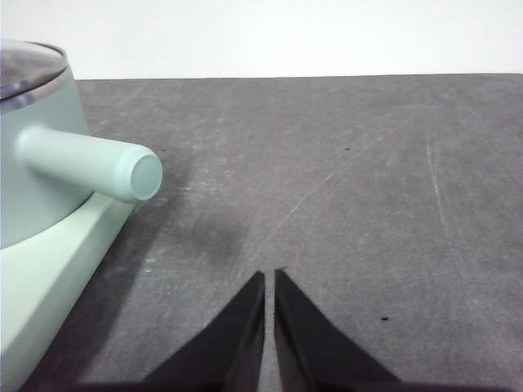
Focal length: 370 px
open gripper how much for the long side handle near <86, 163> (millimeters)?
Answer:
I'd put it at 28mm.
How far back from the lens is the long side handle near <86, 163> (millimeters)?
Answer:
Roughly 193mm.
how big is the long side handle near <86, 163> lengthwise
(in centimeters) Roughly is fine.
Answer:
About 9cm, I think.
